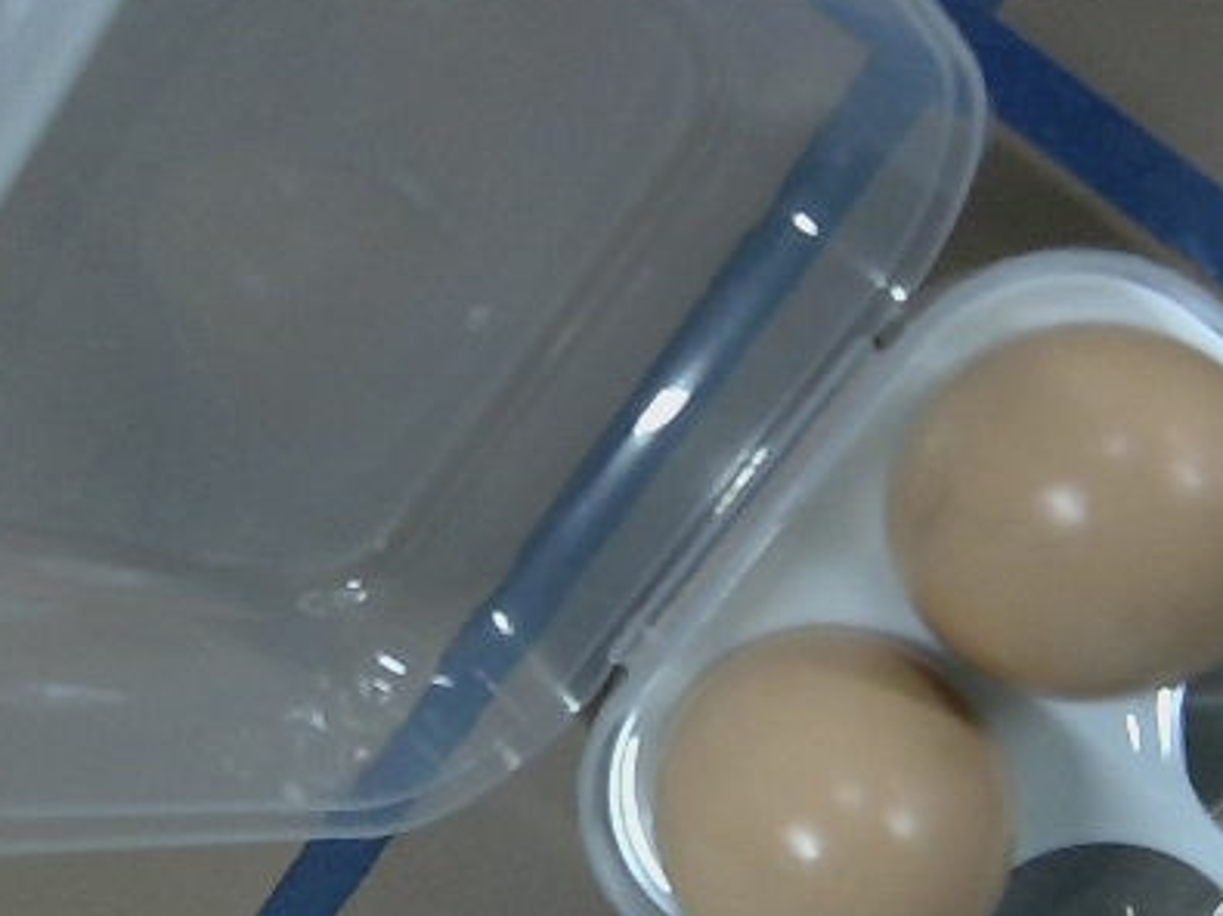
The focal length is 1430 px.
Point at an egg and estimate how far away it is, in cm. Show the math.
Pixel: (831, 787)
Endpoints: (657, 840), (1003, 787)
Apparent size = √((1003 − 657)² + (840 − 787)²) = 350 px
True size ≈ 3.9 cm
Distance = focal length × true size / apparent size = 1430 × 3.9 / 350 = 15.9 cm
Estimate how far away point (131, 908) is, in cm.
22.1
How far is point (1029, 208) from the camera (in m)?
0.192
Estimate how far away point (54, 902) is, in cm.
22.1
